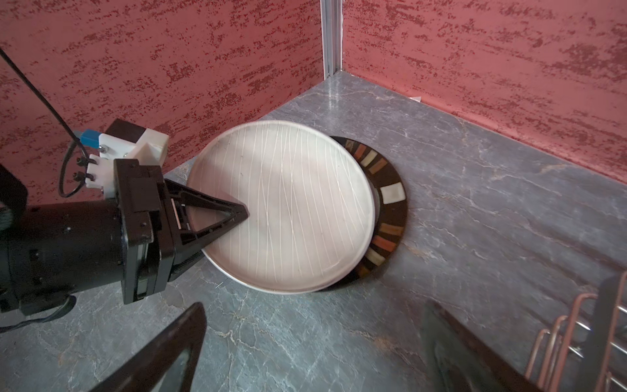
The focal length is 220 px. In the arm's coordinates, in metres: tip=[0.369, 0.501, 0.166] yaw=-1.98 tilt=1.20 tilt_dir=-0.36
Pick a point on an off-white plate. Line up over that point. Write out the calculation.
Off-white plate: pixel (288, 210)
Going straight down, the gripper lands at: (327, 360)
Offset right in the image: about -0.033 m
Offset up in the image: about 0.126 m
Image right, in the arm's axes = (cos(yaw), sin(yaw)) = (cos(-1.98), sin(-1.98)) = (-0.398, -0.917)
Image up, in the arm's axes = (-sin(yaw), cos(yaw)) = (0.917, -0.398)
Move = offset right * image right + offset up * image up = -0.033 * (-0.398, -0.917) + 0.126 * (0.917, -0.398) = (0.129, -0.020) m
Goal = tip + move = (0.369, 0.501) + (0.129, -0.020) = (0.498, 0.481) m
Length of the move = sqrt(0.129^2 + (-0.020)^2) = 0.131 m
Lined up already (within 0.02 m)? 0.131 >= 0.02, so no
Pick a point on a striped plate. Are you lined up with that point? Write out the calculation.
Striped plate: pixel (390, 199)
Going straight down, the gripper lands at: (327, 360)
Offset right in the image: about 0.090 m
Offset up in the image: about 0.148 m
Image right, in the arm's axes = (cos(yaw), sin(yaw)) = (cos(-1.98), sin(-1.98)) = (-0.398, -0.917)
Image up, in the arm's axes = (-sin(yaw), cos(yaw)) = (0.917, -0.398)
Move = offset right * image right + offset up * image up = 0.090 * (-0.398, -0.917) + 0.148 * (0.917, -0.398) = (0.100, -0.141) m
Goal = tip + move = (0.369, 0.501) + (0.100, -0.141) = (0.469, 0.360) m
Length of the move = sqrt(0.100^2 + (-0.141)^2) = 0.173 m
Lined up (within 0.02 m)? 0.173 >= 0.02, so no
